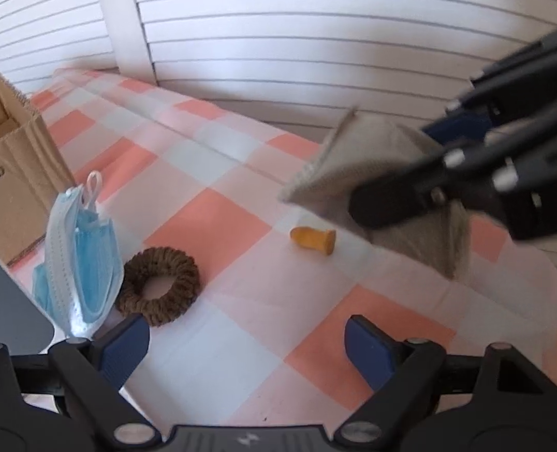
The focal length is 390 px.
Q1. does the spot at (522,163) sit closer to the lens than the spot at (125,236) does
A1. Yes.

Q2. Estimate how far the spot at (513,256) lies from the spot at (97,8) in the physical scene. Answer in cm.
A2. Roughly 50.9 cm.

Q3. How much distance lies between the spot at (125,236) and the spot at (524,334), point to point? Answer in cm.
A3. Roughly 23.3 cm.

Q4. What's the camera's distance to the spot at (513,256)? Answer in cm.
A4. Roughly 19.0 cm.

